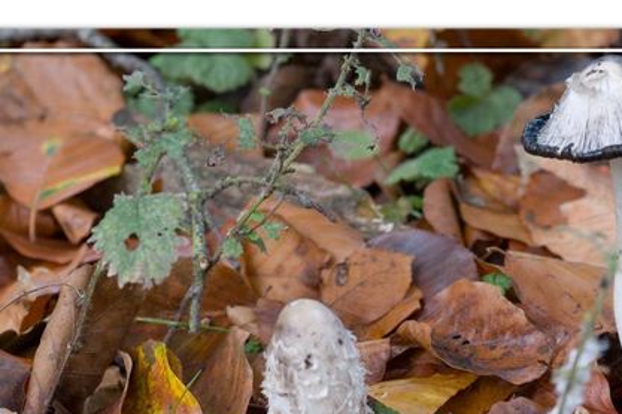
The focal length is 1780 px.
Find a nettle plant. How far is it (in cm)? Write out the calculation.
Pixel: (172, 140)
Edge pixels: (97, 271), (375, 33)
Apparent span = √((375 - 97)² + (271 - 33)²) = 366 px
Physical span ≈ 15.0 cm
Depth = focal length × physical span / apparent span = 1780 × 15.0 / 366 = 73.0 cm
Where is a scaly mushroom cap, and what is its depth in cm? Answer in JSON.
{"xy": [316, 401], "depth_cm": 66.5}
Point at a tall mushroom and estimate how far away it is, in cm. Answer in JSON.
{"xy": [621, 136], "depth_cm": 65.1}
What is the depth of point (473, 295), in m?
0.778
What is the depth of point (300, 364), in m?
0.657
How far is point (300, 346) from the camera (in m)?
0.655
